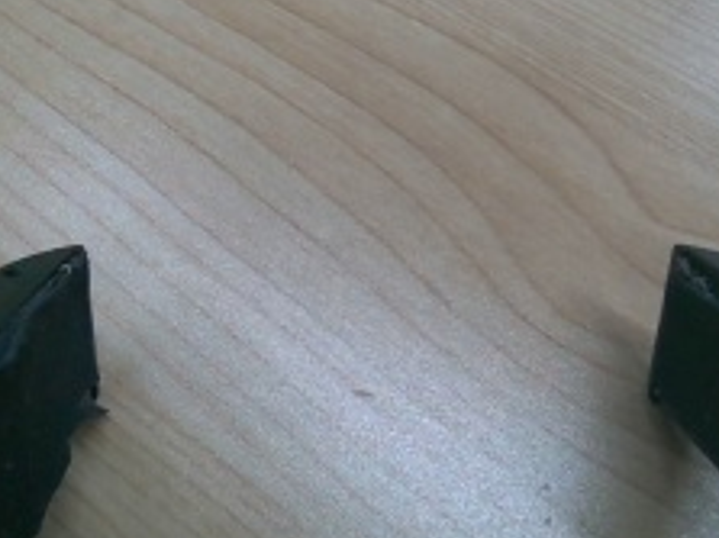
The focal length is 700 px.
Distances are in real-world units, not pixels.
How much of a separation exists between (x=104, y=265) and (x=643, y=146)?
3.72 inches

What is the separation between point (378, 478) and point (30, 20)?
0.11 meters

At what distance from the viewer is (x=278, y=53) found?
0.13 metres

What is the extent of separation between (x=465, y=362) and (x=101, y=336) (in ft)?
0.18

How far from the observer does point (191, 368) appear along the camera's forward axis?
10.3cm

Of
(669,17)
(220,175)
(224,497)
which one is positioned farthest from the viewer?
(669,17)

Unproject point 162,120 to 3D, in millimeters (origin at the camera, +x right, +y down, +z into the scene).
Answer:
(-35, -27, 123)

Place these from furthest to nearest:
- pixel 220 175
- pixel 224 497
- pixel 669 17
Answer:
1. pixel 669 17
2. pixel 220 175
3. pixel 224 497

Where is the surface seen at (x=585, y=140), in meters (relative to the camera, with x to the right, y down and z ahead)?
(0.040, -0.023, 0.126)

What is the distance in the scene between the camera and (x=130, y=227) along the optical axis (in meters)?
0.11

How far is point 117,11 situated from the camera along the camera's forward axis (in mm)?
134

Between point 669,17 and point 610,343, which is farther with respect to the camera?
point 669,17

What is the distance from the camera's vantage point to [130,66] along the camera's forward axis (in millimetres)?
128

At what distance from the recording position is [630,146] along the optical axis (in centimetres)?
12.6

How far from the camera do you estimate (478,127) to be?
12.6 cm

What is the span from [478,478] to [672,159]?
0.218 ft

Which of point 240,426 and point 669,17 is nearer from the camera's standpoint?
point 240,426

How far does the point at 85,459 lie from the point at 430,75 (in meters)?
0.09

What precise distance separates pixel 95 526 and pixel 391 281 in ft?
0.18

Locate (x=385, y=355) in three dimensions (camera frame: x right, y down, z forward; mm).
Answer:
(4, 13, 106)

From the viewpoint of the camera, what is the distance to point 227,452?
99mm

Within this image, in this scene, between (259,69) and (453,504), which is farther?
(259,69)

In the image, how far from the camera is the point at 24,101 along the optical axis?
123 mm
